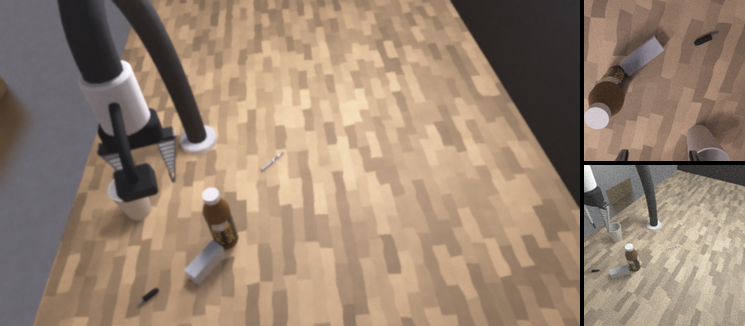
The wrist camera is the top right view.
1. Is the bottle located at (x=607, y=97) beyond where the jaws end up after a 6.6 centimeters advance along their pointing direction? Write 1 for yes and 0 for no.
1
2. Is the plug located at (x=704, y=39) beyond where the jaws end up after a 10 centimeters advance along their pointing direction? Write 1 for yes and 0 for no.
1
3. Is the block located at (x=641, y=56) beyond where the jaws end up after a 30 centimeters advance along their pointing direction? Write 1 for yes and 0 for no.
0
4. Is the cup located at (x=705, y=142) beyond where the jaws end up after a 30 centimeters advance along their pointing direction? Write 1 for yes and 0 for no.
0
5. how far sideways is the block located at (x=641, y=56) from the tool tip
2.4 centimeters left
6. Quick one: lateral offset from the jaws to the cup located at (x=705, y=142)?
9.2 centimeters right
